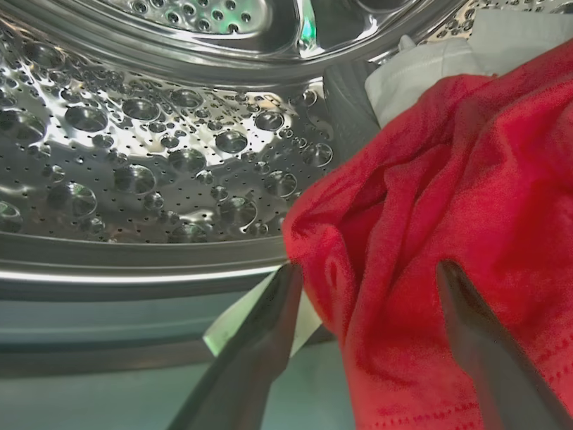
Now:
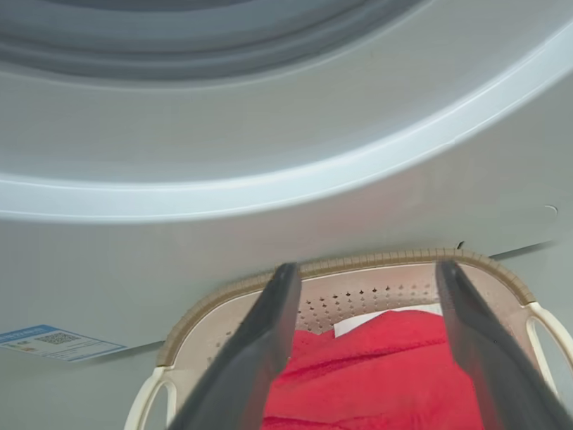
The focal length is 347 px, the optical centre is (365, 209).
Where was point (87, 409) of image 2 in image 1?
out of view
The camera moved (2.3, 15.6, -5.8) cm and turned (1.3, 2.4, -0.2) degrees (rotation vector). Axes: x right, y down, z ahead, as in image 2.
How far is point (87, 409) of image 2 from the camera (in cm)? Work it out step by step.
Match in image 1: out of view, so can't triangulate
Estimated depth ≈ 29.1 cm
